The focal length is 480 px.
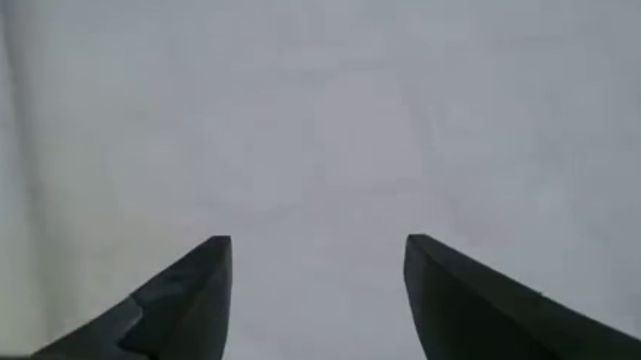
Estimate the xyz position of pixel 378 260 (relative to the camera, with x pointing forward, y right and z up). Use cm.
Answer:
(23.4, 2.7, -3.8)

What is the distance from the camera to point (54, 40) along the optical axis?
10.60 inches

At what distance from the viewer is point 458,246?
0.791ft

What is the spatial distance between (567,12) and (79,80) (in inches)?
11.73

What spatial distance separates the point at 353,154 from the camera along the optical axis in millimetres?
257

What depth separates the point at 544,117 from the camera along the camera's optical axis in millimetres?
278

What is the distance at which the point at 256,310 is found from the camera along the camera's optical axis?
0.717 ft

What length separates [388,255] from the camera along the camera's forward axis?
236mm

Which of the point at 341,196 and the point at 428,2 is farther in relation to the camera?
the point at 428,2

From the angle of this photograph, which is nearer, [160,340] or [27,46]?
[160,340]

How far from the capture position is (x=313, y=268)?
22.9 centimetres

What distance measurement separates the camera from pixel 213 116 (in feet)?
0.848

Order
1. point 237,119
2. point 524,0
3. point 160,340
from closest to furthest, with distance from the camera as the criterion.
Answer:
1. point 160,340
2. point 237,119
3. point 524,0

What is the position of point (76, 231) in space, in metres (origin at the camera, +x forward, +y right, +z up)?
(0.224, -0.120, -0.025)

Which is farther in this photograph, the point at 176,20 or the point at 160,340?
the point at 176,20

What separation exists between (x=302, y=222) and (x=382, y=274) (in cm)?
4.6

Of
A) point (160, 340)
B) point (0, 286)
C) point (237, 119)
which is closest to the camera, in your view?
point (160, 340)

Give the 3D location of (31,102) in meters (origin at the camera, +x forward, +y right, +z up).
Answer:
(0.251, -0.160, 0.043)

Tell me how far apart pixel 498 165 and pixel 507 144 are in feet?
0.047

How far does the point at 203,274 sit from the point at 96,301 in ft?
0.530

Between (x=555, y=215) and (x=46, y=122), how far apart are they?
27.2 cm

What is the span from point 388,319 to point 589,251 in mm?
107

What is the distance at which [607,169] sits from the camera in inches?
10.52
